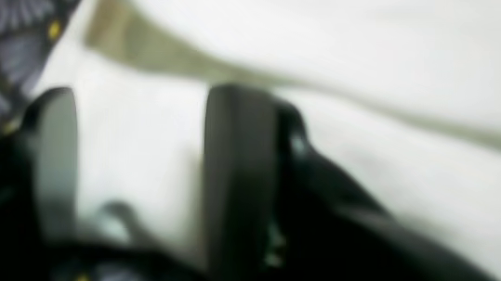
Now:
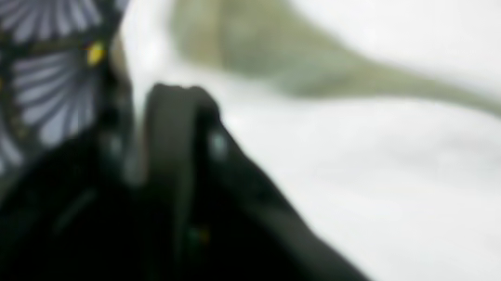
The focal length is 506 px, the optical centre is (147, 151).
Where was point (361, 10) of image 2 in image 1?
[151, 192]
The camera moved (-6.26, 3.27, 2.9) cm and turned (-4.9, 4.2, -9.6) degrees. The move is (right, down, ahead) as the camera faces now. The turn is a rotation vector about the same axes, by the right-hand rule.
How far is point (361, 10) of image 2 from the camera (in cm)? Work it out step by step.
In image 1: (151, 192)
Lens distortion: small
Corrected for the turn = (151, 192) rotated by (4.9, -4.2, 9.6) degrees = (111, 146)
Parallax in x = 111 − 361 = -250 px
Pixels from centre = 111 − 147 = -36 px
Depth = (focal length × move right − pixels from centre × move ahead) / parallax = (506 × (-6.26) − (-36) × 2.9) / (-250) = (-3167.56 − (-104.4)) / (-250) = -3063.16 / (-250) = 12.3 cm
